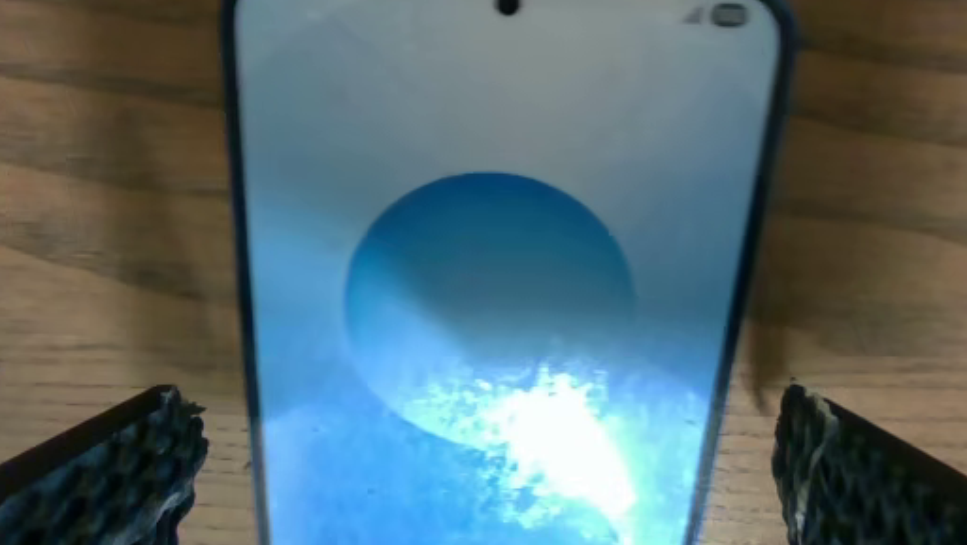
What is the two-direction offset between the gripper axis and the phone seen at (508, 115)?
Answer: Right by 0.3 cm and up by 4.7 cm.
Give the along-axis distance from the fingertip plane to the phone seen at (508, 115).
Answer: Approximately 1.3 cm.
